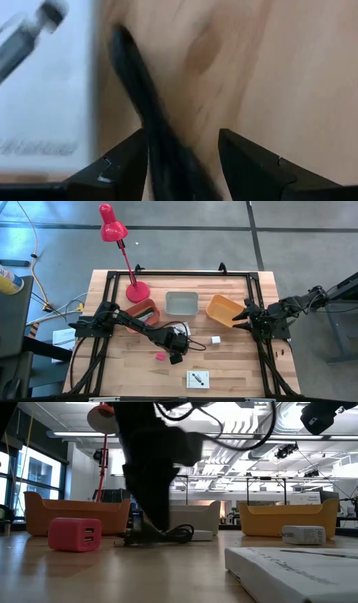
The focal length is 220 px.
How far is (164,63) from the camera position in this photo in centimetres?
13.0

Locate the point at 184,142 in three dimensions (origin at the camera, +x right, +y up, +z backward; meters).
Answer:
(0.003, -0.025, -0.134)

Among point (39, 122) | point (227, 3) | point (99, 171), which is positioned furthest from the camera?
point (227, 3)

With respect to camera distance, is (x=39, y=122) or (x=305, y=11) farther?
(x=305, y=11)

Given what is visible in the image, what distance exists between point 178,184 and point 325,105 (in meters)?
0.10

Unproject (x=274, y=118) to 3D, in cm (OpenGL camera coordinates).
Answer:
(5.8, -1.1, -13.8)

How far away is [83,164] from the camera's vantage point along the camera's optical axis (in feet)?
0.37

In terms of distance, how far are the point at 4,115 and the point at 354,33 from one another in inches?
8.10

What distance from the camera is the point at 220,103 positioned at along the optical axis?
13.4 cm

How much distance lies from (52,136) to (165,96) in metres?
0.07

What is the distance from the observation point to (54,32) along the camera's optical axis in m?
0.11

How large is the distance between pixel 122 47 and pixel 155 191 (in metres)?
0.09

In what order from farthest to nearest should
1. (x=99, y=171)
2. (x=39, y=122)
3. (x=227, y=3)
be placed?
1. (x=227, y=3)
2. (x=39, y=122)
3. (x=99, y=171)

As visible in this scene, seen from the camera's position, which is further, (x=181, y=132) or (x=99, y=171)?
(x=181, y=132)

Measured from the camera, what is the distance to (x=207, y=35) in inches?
5.17

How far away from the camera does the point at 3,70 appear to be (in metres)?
0.11

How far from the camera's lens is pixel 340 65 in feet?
0.46

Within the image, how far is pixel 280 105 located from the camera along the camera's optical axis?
13.8 cm

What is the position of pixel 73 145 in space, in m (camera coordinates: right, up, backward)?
(-0.055, -0.024, -0.113)

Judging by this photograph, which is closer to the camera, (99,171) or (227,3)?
(99,171)

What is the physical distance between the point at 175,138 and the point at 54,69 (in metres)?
0.07

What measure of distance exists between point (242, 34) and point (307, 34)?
0.04 m

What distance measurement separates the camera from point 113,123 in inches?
5.10
